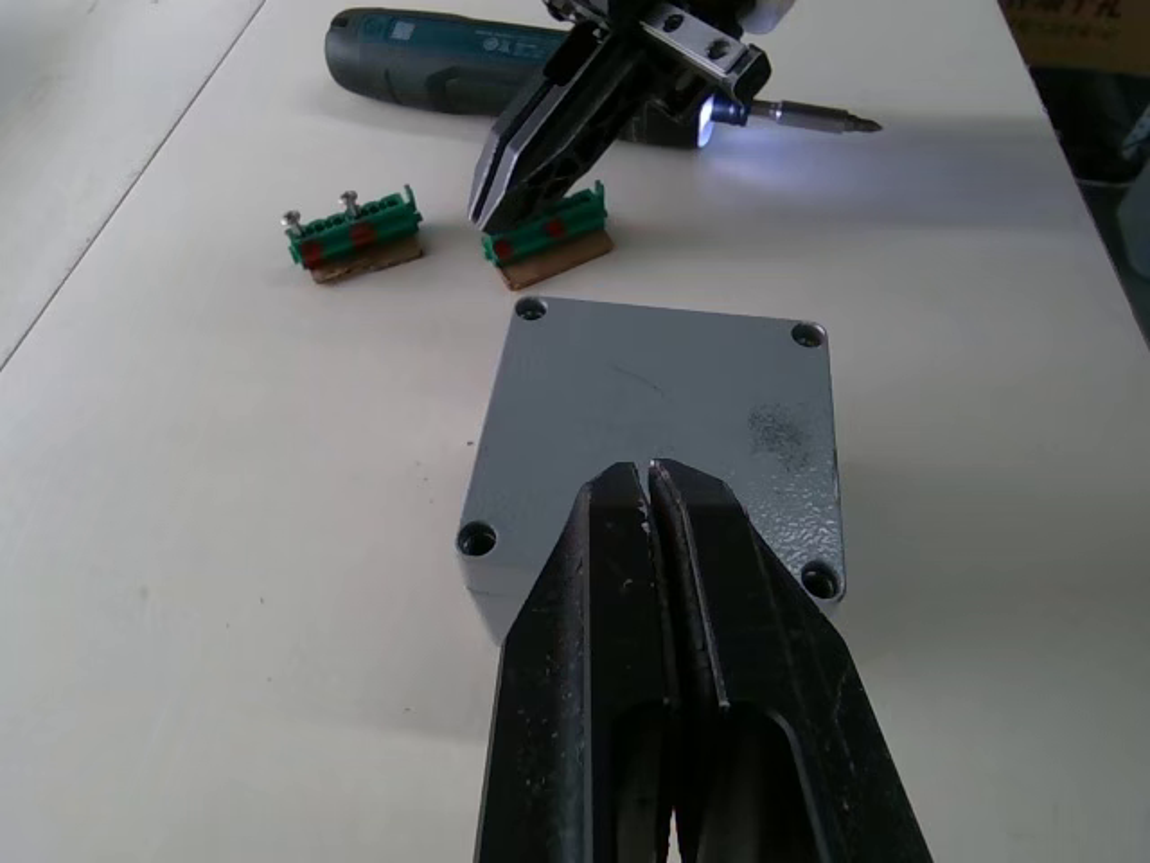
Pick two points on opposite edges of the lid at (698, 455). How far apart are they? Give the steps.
Actual size ≈ 7.8 cm
Edges: (471, 473), (835, 445)
Size in the image = √((835 - 471)² + (473 - 445)²) = 365 px
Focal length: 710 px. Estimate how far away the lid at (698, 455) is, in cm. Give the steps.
Distance from the camera = focal length × actual size / size in the image = 710 × 7.8 / 365 = 15.2 cm
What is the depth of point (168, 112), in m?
0.33
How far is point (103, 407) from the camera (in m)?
0.23
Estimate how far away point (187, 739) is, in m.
0.17
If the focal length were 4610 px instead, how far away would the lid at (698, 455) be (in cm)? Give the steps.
Distance from the camera = focal length × actual size / size in the image = 4610 × 7.8 / 365 = 98.5 cm
